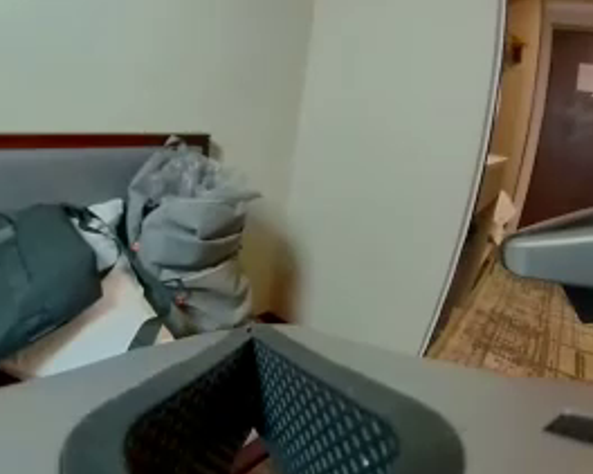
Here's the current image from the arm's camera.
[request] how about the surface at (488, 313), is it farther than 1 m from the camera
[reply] yes
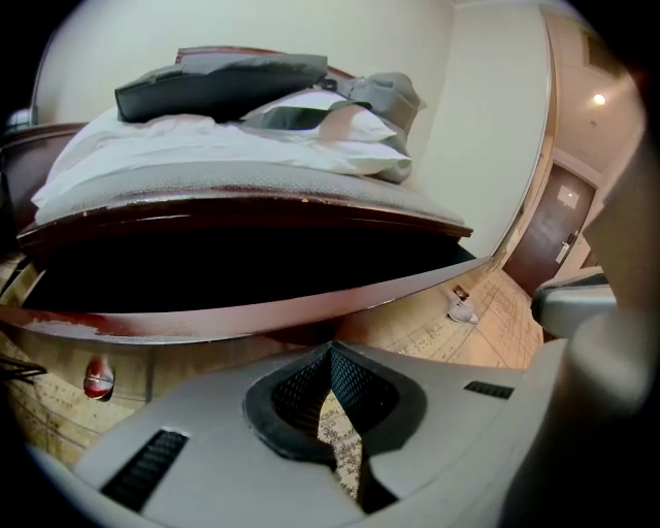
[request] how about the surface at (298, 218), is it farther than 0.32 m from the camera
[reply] no
